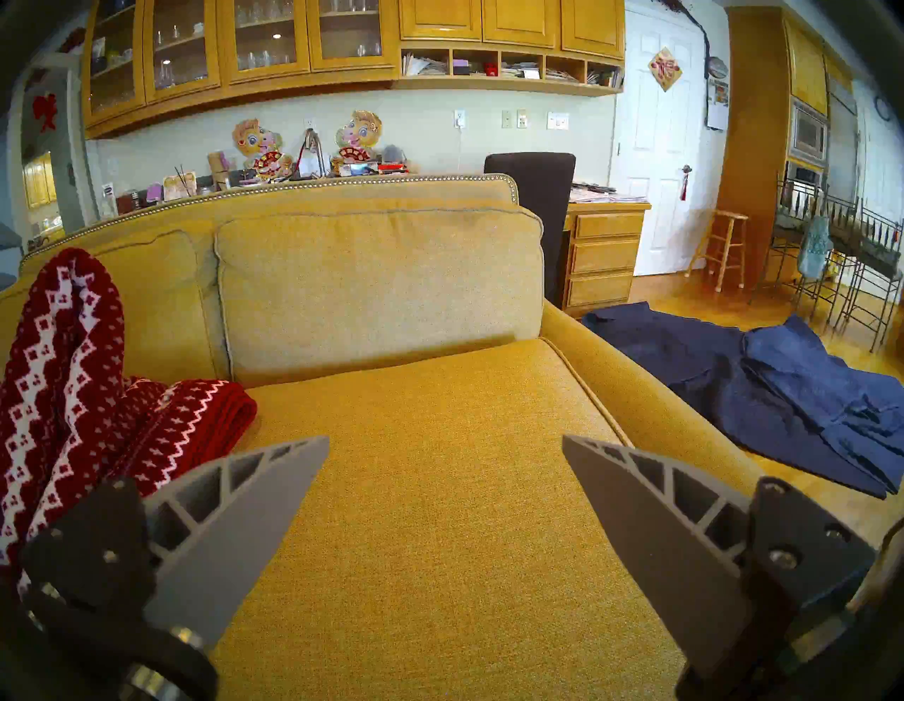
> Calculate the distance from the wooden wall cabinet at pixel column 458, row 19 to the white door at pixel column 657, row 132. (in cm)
roughly 170.1 cm
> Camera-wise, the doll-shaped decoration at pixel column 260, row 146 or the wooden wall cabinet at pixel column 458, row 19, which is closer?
the wooden wall cabinet
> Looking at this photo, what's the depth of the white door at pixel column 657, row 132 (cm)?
roughly 226.1 cm
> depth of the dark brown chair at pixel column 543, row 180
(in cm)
roughly 148.6 cm
